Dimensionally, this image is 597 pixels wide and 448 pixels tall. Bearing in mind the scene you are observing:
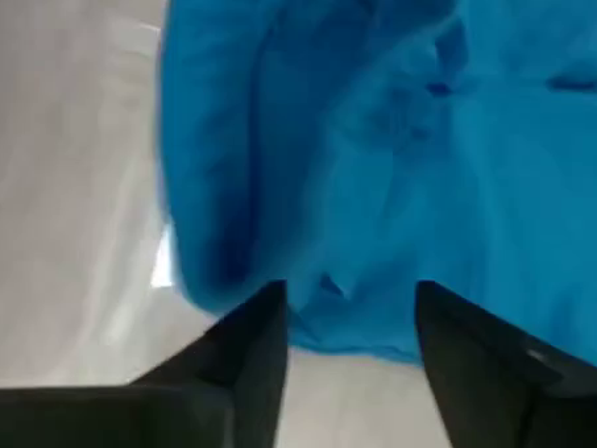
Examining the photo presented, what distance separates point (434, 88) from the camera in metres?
0.22

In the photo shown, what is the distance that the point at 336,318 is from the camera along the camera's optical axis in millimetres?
200

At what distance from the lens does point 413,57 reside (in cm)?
21.6

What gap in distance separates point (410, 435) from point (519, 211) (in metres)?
0.13

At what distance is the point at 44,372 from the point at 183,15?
0.18 m

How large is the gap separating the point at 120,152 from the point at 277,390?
15.3 cm

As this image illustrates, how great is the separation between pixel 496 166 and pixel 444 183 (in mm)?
32

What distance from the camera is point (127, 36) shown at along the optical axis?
0.691 feet

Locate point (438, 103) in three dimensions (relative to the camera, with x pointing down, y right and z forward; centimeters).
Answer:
(-6.3, 7.3, 22.1)

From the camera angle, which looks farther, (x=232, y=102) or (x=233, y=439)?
(x=232, y=102)

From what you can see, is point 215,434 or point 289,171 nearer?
point 215,434

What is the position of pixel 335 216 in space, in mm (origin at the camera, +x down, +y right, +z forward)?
(-3, 18, 204)

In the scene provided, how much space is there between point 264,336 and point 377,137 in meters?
0.16

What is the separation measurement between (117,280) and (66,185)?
4.9 cm

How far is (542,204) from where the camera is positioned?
22.8cm

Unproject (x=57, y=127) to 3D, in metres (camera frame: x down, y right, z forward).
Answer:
(-0.045, -0.111, 0.199)

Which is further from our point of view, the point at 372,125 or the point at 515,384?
the point at 372,125

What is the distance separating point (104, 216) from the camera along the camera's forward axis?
19.6 cm

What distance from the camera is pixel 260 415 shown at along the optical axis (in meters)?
0.07

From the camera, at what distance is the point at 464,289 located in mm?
214

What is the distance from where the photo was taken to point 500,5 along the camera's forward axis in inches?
9.18
